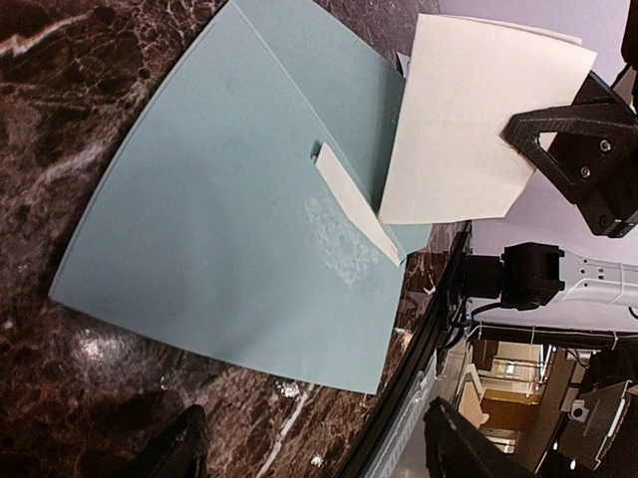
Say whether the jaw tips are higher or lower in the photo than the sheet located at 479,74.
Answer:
lower
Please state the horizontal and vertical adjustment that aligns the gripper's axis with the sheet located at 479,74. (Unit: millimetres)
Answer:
right 67 millimeters, up 102 millimeters
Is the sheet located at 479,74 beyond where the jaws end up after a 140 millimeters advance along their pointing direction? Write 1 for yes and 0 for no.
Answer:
0
